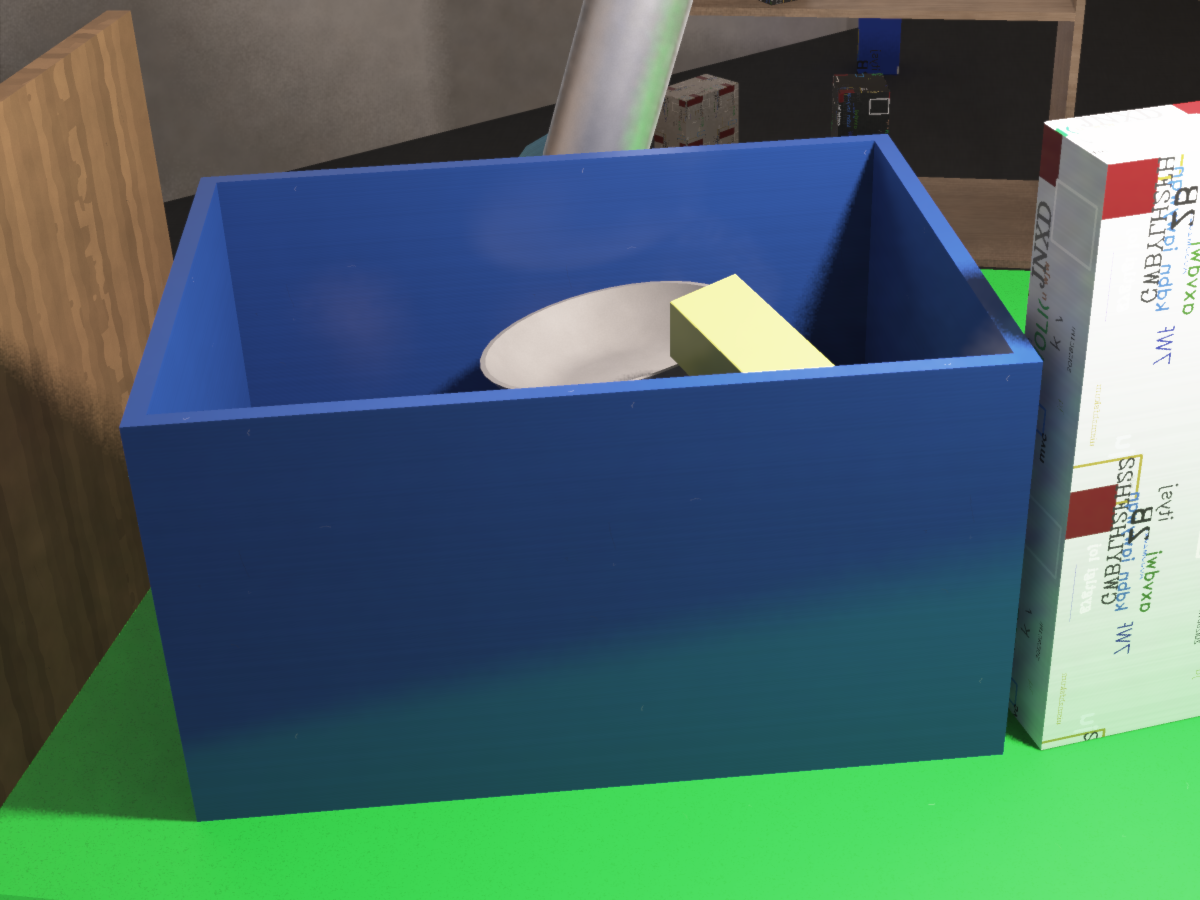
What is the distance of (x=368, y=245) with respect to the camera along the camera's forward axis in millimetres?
1017

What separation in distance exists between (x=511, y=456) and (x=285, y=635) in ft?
0.46

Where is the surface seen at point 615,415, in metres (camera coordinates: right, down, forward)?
(0.007, -0.015, 0.755)

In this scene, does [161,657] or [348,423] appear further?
[161,657]

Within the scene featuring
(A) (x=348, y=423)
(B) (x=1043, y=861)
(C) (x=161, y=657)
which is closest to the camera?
(A) (x=348, y=423)

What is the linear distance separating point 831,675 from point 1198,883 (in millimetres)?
189

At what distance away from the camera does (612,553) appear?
790 mm

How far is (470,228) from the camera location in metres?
1.02

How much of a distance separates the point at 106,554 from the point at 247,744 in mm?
628

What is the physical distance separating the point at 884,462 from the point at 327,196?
1.283 ft

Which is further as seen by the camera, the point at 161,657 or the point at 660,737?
the point at 161,657

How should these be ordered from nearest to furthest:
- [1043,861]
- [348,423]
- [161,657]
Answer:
[348,423] < [1043,861] < [161,657]

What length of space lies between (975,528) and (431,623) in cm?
25.5

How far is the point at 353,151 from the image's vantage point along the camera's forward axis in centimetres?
346.7

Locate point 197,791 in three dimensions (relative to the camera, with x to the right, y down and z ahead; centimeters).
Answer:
(-19.4, 16.5, 83.8)

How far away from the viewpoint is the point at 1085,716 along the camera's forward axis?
0.87m

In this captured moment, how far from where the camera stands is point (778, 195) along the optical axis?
3.356 feet

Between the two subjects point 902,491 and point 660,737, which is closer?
point 902,491

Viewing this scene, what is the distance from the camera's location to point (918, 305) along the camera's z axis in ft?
3.07

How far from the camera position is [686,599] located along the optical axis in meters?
0.81

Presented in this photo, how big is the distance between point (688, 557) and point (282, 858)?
0.24 m

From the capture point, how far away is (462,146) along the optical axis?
3488mm

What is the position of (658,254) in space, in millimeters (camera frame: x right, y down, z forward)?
(35, -117, 1035)
